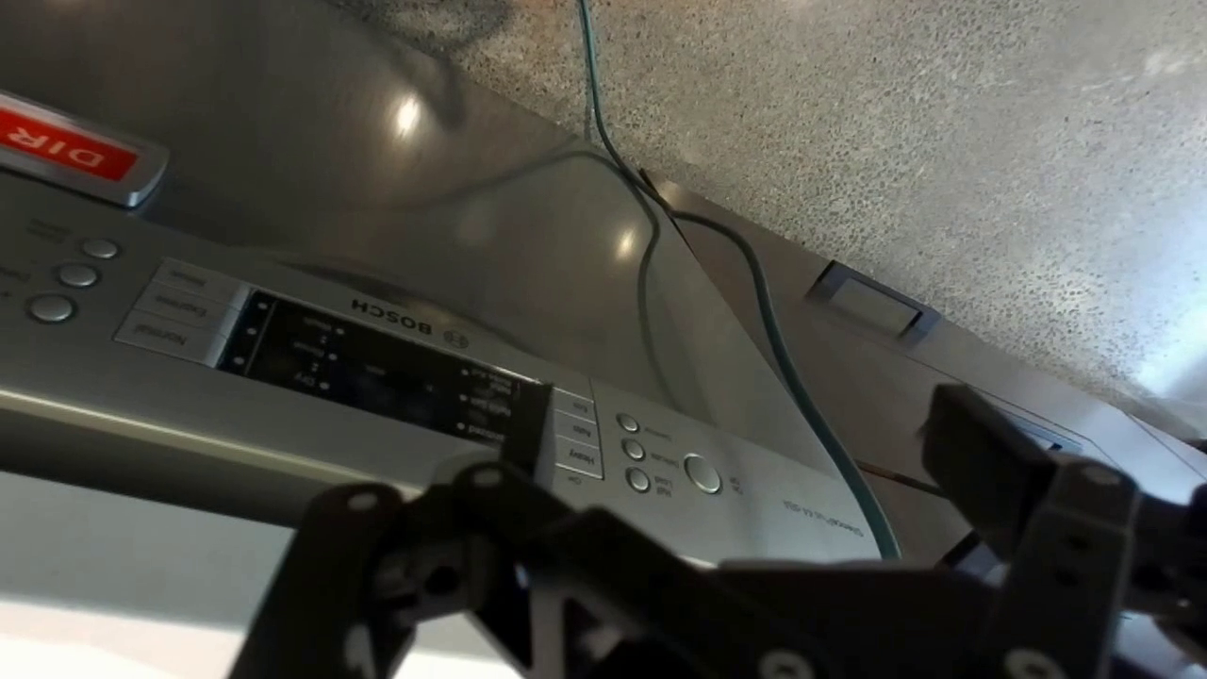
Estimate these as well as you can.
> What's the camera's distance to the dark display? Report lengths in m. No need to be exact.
0.26
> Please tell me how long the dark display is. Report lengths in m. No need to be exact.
0.11
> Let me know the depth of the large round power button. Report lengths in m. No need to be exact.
0.33
